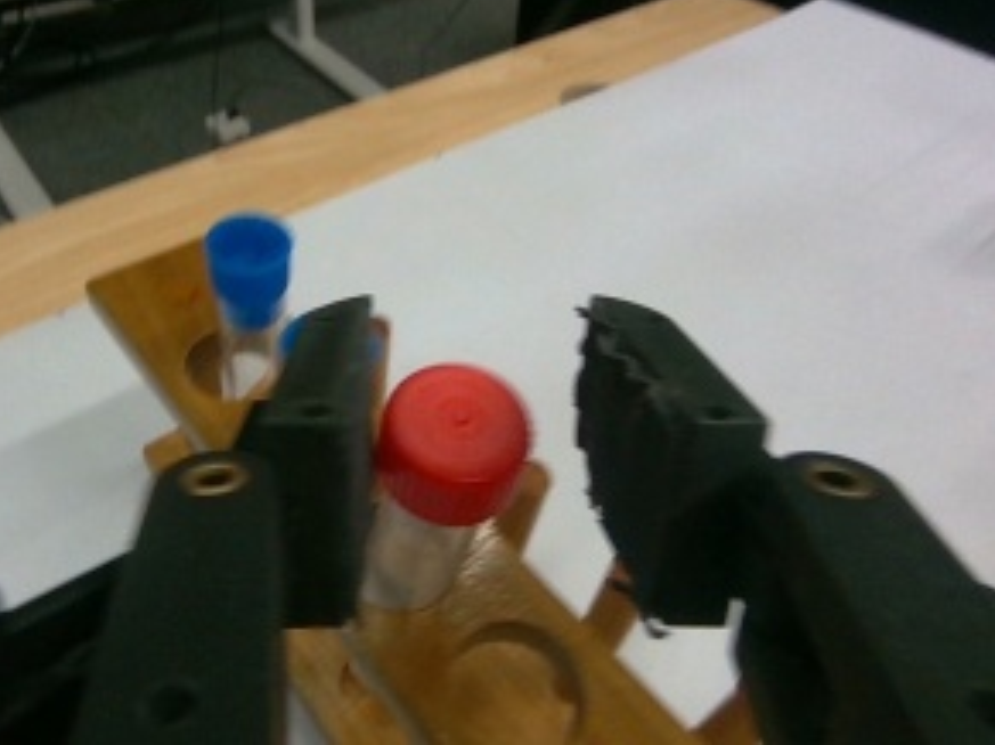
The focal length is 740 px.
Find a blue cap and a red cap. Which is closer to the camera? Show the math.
Blue cap: at (247, 240), depth ≈ 14.1 cm
Red cap: at (453, 445), depth ≈ 9.7 cm
Depths: 9.7 < 14.1
Closer to the camera: red cap
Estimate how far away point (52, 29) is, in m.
1.80
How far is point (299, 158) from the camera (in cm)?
41.4
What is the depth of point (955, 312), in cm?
32.3
